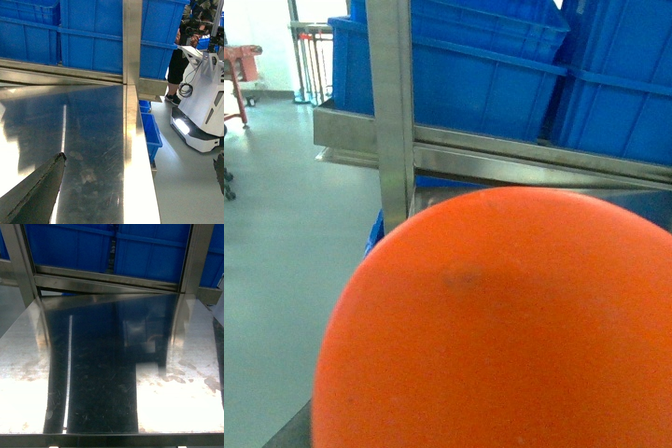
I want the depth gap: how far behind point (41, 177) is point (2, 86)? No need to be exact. roughly 693 mm
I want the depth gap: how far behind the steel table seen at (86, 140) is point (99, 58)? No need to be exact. roughly 342 mm
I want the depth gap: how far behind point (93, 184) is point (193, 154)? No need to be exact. roughly 1202 mm
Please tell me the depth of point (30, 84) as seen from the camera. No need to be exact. roughly 787 mm
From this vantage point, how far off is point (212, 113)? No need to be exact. roughly 1456 mm
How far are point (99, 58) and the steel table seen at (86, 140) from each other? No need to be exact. roughly 451 mm
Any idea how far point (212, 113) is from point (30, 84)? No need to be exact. roughly 1327 mm
